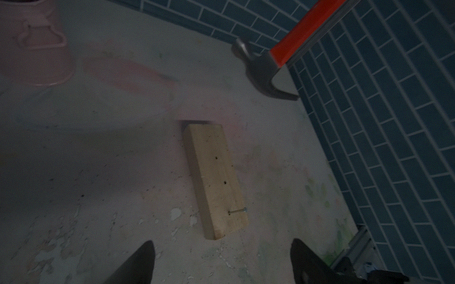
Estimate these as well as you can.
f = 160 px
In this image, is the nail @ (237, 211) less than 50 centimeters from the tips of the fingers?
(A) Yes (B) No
A

